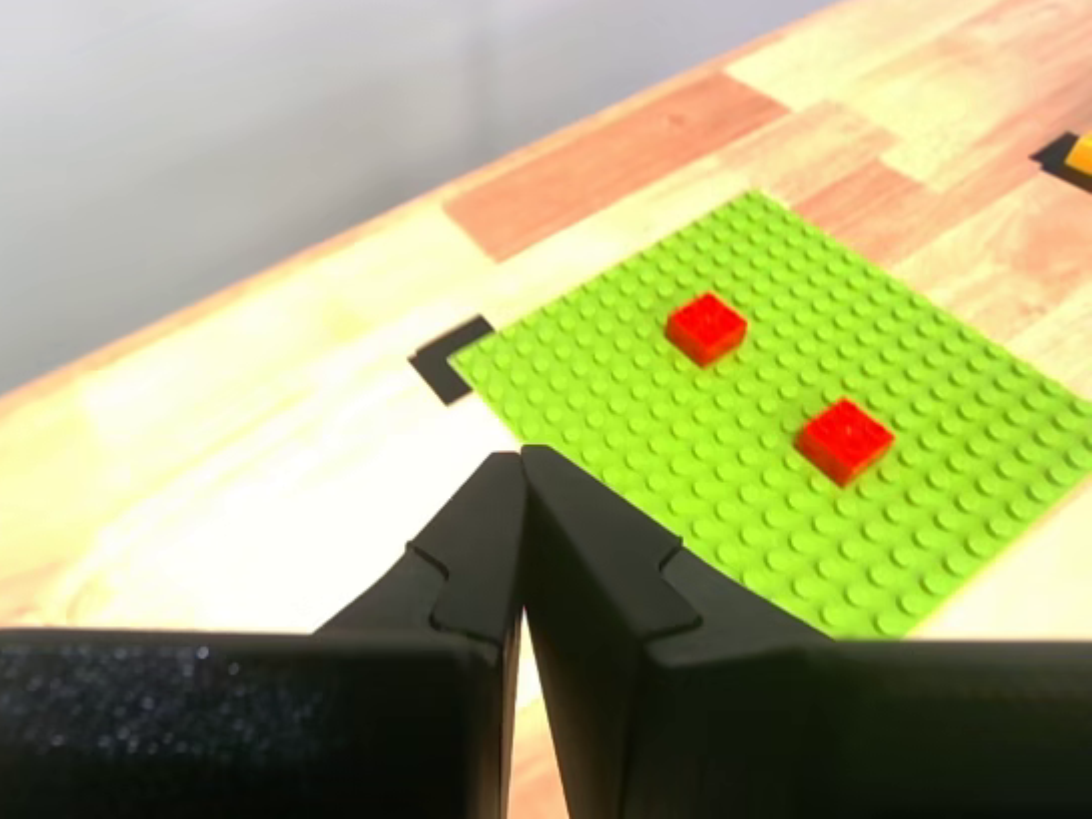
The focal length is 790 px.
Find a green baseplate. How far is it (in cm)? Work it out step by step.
Position in the image: (586, 379)
Endpoints: (585, 282), (1000, 547)
Size in pixels = sqrt((1000 - 585)**2 + (547 - 282)**2) = 492 px
Actual size ~ 25.5 cm
Distance = focal length * actual size / size in pixels = 790 * 25.5 / 492 = 40.9 cm
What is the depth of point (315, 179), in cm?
116.1
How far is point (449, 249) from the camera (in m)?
0.539
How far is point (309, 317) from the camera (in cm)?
50.8
